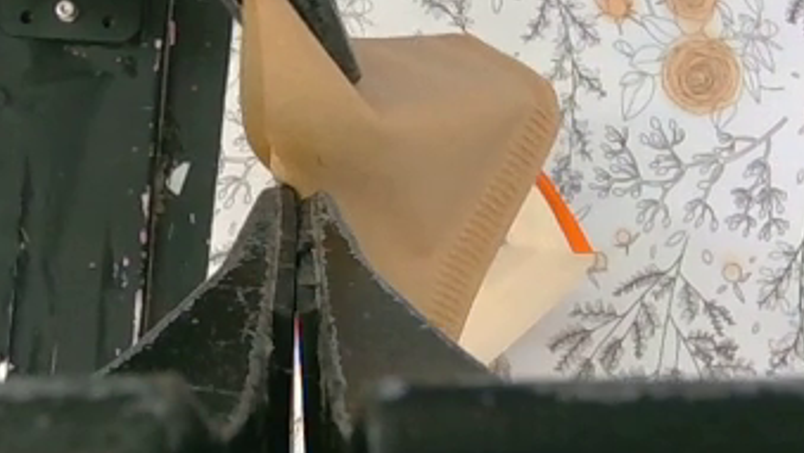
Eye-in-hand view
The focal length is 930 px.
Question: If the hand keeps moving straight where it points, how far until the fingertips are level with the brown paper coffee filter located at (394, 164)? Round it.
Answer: around 0.02 metres

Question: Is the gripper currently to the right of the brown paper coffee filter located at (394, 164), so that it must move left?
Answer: no

